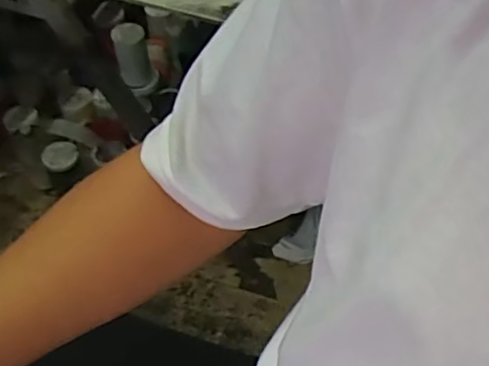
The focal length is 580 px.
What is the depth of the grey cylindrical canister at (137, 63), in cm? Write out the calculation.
Edges: (123, 23), (146, 95)
Real span ≈ 23.2 cm
Span in pixels = √((146 - 123)² + (95 - 23)²) = 76 px
Distance = focal length · real span / span in pixels = 580 · 23.2 / 76 = 177.1 cm
